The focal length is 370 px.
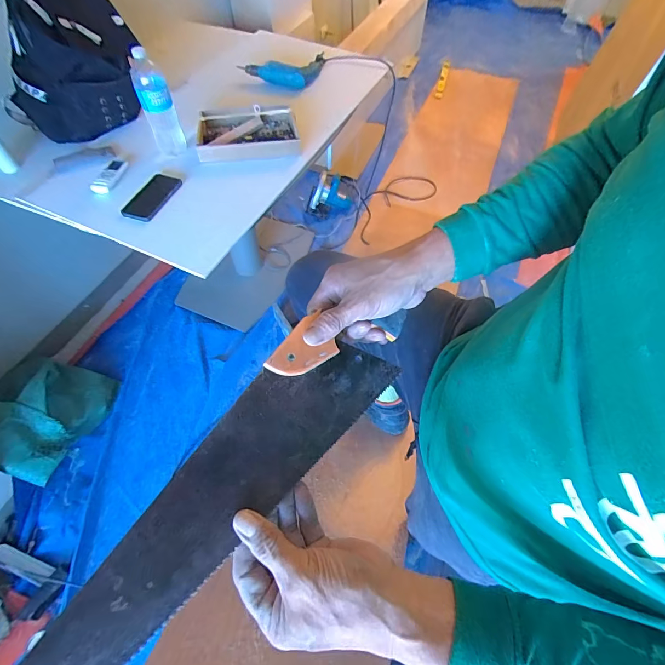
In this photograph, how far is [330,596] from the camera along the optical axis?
0.257 m

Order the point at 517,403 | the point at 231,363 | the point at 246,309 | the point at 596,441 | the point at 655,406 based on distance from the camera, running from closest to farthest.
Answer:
the point at 655,406 → the point at 596,441 → the point at 517,403 → the point at 231,363 → the point at 246,309

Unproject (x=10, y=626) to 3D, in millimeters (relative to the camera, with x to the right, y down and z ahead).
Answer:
(-888, 812, 1019)

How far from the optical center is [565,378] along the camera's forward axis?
0.821 feet

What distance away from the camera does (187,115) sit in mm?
1341

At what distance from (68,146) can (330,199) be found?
1259 millimetres

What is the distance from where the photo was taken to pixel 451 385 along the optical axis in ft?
1.341

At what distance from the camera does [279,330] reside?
5.477 ft

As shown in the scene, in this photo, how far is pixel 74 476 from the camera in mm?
1285

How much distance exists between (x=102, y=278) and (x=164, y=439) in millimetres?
773

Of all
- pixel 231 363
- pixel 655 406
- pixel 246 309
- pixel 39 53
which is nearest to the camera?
pixel 655 406

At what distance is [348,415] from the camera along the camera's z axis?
0.363m

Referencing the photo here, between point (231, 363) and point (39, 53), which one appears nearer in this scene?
point (39, 53)

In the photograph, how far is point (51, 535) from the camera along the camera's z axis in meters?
1.173

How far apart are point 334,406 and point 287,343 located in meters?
0.077

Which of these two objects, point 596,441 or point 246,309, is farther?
point 246,309

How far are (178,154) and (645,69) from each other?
1890 mm

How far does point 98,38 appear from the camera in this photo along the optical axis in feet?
3.259

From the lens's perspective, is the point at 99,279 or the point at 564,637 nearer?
the point at 564,637

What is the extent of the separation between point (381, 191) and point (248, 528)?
7.006ft

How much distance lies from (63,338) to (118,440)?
57.0 centimetres

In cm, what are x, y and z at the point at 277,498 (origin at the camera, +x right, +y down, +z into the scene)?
(-4.7, 14.2, 31.7)

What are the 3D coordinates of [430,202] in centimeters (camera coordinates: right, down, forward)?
(58.0, -76.7, 217.9)
